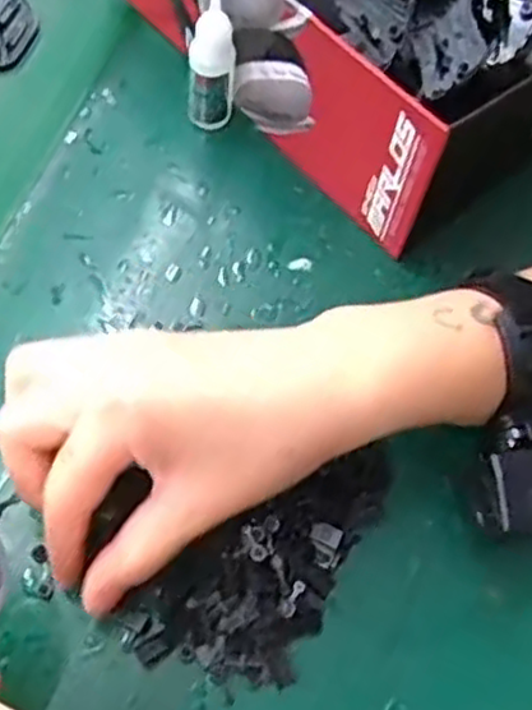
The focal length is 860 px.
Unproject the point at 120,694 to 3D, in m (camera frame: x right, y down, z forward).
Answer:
(-0.054, 0.126, 0.313)

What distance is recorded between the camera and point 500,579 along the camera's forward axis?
344mm

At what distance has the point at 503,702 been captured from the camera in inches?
12.89

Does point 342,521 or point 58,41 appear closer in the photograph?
point 342,521

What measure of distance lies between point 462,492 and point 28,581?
0.177 m

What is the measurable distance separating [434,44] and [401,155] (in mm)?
90

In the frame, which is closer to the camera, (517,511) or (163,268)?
(517,511)

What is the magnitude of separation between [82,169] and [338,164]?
12.6cm

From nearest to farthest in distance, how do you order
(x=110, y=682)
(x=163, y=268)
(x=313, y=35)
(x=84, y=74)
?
(x=110, y=682) → (x=313, y=35) → (x=163, y=268) → (x=84, y=74)

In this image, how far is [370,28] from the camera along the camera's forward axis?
1.332 ft

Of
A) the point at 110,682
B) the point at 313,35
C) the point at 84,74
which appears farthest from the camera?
the point at 84,74

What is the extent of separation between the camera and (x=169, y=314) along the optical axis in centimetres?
38.7

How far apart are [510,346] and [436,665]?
0.124 metres

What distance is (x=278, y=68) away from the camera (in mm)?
393

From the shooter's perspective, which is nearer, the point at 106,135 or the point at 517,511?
the point at 517,511

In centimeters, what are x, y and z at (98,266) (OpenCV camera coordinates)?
(-7.8, -4.1, 39.4)

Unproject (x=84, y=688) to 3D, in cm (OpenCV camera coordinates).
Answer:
(-6.7, 12.4, 31.3)

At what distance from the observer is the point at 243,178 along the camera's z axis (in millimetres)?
428

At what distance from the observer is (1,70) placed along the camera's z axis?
1.490ft

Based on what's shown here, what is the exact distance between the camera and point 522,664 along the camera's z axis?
33.4cm

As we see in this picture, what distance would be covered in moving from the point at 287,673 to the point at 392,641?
0.043 meters

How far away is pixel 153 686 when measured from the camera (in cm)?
31.6

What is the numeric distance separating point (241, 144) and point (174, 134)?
1.36 inches
